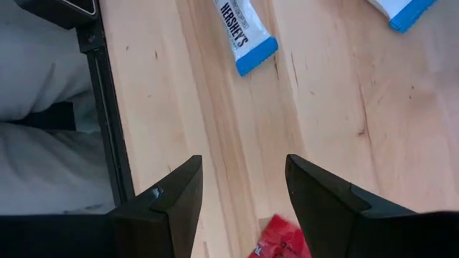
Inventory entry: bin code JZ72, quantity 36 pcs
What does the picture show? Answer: Black gripper jaws point over a wooden surface with a white and blue Hershey's packet, part of another white and blue item and a red packet, and grey fabric is visible at the left.
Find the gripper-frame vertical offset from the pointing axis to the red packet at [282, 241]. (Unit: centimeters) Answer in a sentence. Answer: According to the wrist camera, the red packet at [282, 241] sits relative to the claw's center line at 8.0 cm down.
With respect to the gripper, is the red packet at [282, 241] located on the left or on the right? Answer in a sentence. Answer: Compared with the jaws, the red packet at [282, 241] is off to the right.
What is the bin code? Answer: JZ72
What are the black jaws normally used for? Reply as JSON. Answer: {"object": "gripper jaws", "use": "grasping and holding objects"}
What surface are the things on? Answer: They are on a light wooden surface.
